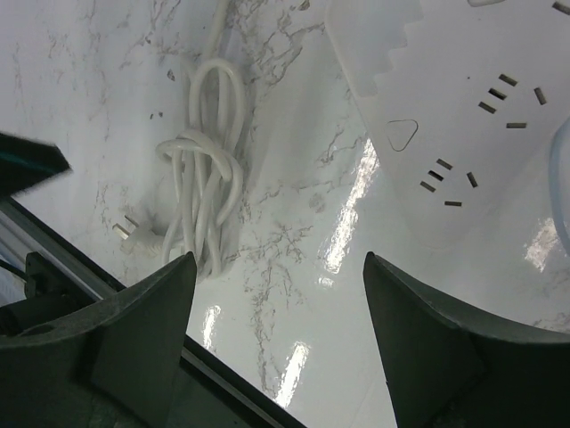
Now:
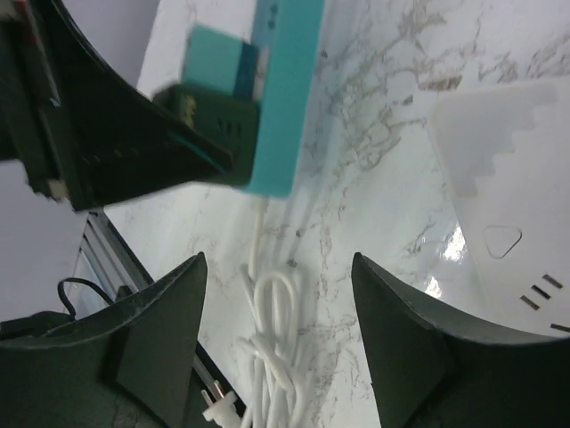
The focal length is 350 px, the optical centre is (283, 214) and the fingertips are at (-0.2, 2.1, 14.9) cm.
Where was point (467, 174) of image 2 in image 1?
[367, 73]
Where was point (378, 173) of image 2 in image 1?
[285, 87]
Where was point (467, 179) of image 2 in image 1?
[367, 79]
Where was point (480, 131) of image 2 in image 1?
[375, 26]
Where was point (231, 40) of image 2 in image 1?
out of view
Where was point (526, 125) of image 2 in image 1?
[416, 16]
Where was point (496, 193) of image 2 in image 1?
[394, 88]
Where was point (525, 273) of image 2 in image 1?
[422, 161]
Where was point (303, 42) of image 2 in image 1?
out of view
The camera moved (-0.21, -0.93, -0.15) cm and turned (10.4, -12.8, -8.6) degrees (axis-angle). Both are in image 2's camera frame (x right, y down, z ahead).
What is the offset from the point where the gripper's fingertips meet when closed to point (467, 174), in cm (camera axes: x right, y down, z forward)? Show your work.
Same point in image 1: (367, 73)
Lens distortion: small
Without the rotation = (367, 73) rotated by (-10.4, 12.8, 8.6) degrees = (466, 154)
Parallax in y = 154 - 174 = -20 px
Pixels from centre = 154 - 214 = -60 px
Depth = (focal length · move down - pixels from centre · move ahead) / parallax = (350 · (-0.93) - (-60) · (-0.15)) / (-20) = (-325.5 - 9) / (-20) = -334.5 / (-20) = 16.7 cm
Right of the camera = (x - centre x) · depth / focal length = (467 - 283) · 16.7 / 350 = 8.8 cm
Down from the camera = (y - centre y) · depth / focal length = (174 - 214) · 16.7 / 350 = -1.9 cm
Offset = (right, down, depth) - fingertips = (8.8, -1.9, 16.7) - (-0.2, 2.1, 14.9) = (9.0, -4.0, 1.8) cm
Between the fingers? no
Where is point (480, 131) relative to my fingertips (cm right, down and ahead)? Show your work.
Same point in image 1: (375, 26)
Lens distortion: small
Without the rotation = (375, 26) rotated by (-10.4, 12.8, 8.6) degrees = (478, 110)
Parallax in y = 110 - 131 = -21 px
Pixels from centre = 110 - 214 = -104 px
Depth = (focal length · move down - pixels from centre · move ahead) / parallax = (350 · (-0.93) - (-104) · (-0.15)) / (-21) = (-325.5 - 15.6) / (-21) = -341.1 / (-21) = 16.2 cm
Right of the camera = (x - centre x) · depth / focal length = (480 - 283) · 16.2 / 350 = 9.1 cm
Down from the camera = (y - centre y) · depth / focal length = (131 - 214) · 16.2 / 350 = -3.8 cm
Offset = (right, down, depth) - fingertips = (9.1, -3.8, 16.2) - (-0.2, 2.1, 14.9) = (9.3, -5.9, 1.3) cm
Between the fingers? no
